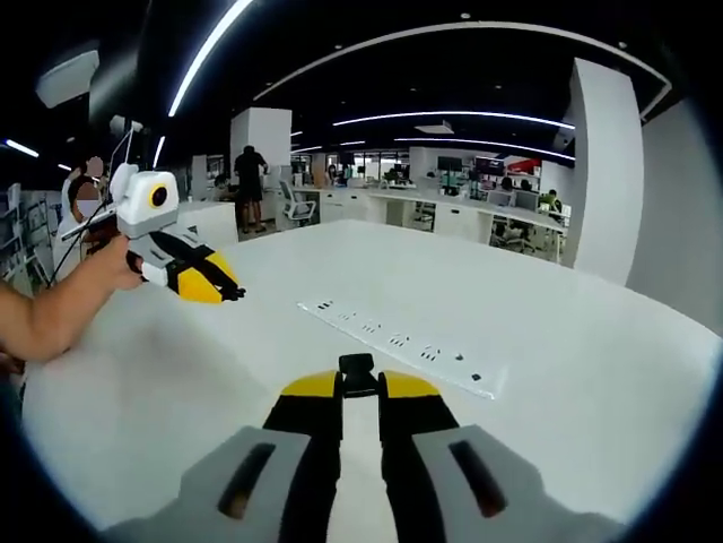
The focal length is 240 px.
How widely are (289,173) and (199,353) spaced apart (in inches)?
151.39

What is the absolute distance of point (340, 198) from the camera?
2.616 metres

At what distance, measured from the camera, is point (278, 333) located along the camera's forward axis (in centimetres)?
28.2

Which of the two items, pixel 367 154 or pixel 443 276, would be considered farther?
pixel 367 154

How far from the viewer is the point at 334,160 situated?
4447 mm

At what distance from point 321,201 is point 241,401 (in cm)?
283.0

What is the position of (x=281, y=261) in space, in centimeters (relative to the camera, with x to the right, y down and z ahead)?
(-17.6, -1.7, 51.1)

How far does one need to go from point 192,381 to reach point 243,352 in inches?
2.90

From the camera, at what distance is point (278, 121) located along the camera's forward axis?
3.972 m

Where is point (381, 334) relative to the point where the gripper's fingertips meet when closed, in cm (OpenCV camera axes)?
(1.4, 2.4, 15.9)

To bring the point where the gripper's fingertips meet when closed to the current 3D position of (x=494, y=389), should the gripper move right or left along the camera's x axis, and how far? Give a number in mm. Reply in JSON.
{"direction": "right", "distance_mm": 123}

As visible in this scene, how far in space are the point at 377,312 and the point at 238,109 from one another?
5.221 metres

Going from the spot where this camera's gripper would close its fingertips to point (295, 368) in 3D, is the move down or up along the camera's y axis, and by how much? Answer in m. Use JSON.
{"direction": "down", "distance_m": 0.047}

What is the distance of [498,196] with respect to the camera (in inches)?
104.05

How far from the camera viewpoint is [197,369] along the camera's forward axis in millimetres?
204

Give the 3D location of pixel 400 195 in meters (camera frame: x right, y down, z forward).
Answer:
(0.414, -0.780, 2.401)

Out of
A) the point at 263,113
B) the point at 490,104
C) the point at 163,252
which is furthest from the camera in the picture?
the point at 263,113

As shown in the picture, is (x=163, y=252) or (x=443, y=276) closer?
(x=163, y=252)

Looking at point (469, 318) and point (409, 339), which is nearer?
point (409, 339)

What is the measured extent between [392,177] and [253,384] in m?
4.312

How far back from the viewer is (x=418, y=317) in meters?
0.321

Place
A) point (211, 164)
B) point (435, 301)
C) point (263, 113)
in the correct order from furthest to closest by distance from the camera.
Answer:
point (211, 164) → point (263, 113) → point (435, 301)

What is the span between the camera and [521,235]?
8.889 ft

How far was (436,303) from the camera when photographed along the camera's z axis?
13.91 inches

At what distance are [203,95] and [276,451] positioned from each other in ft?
15.725

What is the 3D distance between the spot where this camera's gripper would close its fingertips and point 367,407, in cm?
8.8

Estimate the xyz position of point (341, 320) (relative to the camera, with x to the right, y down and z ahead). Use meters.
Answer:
(-0.026, 0.068, 0.312)
